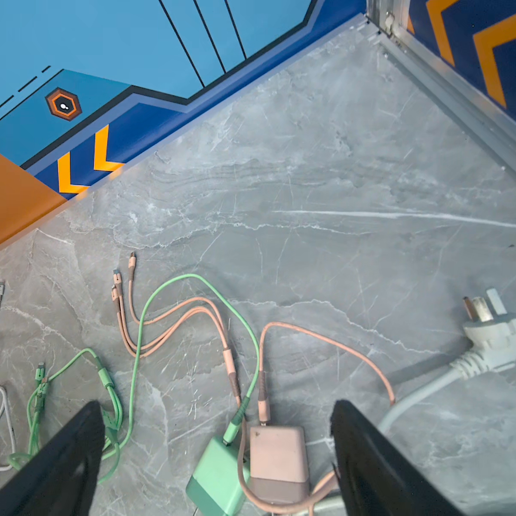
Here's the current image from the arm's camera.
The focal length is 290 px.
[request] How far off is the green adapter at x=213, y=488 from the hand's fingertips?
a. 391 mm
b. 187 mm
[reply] b.
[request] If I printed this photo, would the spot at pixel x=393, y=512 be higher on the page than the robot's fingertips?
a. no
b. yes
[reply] a.
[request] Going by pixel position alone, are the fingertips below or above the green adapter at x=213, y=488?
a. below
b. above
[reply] b.
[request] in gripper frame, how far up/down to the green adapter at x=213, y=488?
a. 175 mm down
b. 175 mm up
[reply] a.
